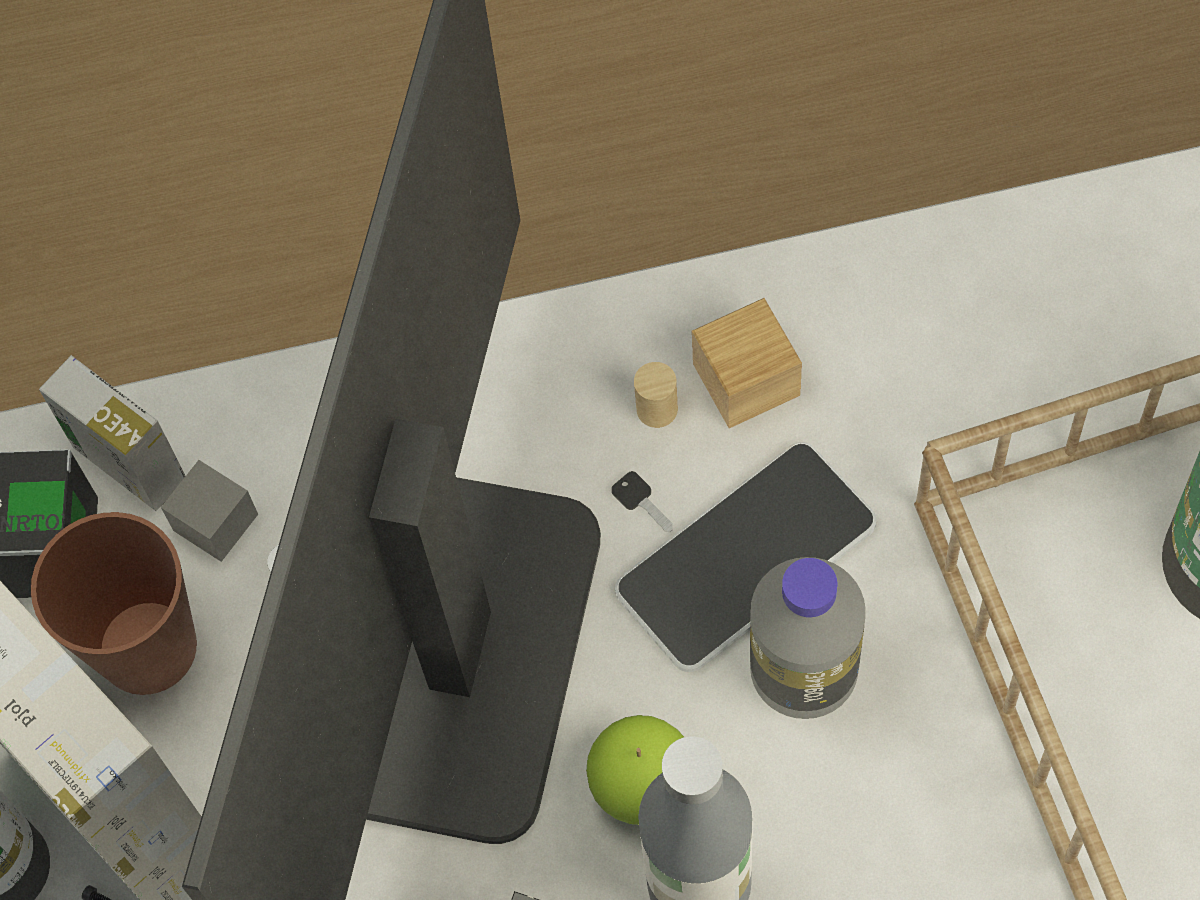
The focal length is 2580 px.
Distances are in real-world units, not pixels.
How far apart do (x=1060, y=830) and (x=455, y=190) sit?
19.86 inches

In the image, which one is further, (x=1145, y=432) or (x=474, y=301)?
(x=1145, y=432)

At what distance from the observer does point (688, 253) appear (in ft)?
8.745

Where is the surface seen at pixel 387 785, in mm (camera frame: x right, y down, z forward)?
(-124, 196, 1509)

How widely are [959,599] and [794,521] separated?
0.110 metres

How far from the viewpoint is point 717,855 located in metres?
1.341

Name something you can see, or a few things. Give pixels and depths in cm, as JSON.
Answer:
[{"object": "bottle", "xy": [696, 827], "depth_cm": 131.9}, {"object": "key", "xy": [639, 498], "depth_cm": 158.2}]

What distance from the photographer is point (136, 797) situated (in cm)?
124.8

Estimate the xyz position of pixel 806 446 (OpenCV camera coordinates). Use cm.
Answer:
(12.7, -0.2, 158.5)

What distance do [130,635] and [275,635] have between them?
1.446ft

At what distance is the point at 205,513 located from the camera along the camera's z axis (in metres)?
1.555

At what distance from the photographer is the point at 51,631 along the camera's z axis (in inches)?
57.09

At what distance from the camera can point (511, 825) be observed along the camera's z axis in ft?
4.906

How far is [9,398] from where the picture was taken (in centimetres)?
263.8

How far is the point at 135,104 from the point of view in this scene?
277.2cm

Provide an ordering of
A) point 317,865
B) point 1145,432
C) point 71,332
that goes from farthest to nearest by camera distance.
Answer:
point 71,332, point 1145,432, point 317,865

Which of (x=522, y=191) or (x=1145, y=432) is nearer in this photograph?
(x=1145, y=432)

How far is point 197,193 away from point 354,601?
59.18 inches
